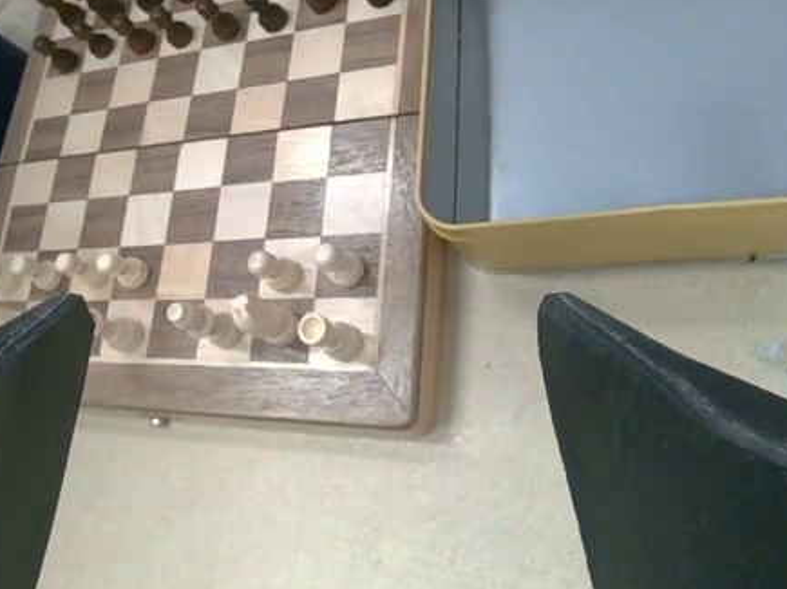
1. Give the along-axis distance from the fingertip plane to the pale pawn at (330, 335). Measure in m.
0.087 metres
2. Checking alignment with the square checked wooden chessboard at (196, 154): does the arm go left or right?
left
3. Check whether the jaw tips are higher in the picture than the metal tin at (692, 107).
no
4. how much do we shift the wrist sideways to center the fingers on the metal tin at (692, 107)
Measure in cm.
right by 16.2 centimetres
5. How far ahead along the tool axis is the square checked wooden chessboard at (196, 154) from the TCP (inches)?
8.4 inches
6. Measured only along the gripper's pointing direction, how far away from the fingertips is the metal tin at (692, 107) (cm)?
17.1 centimetres
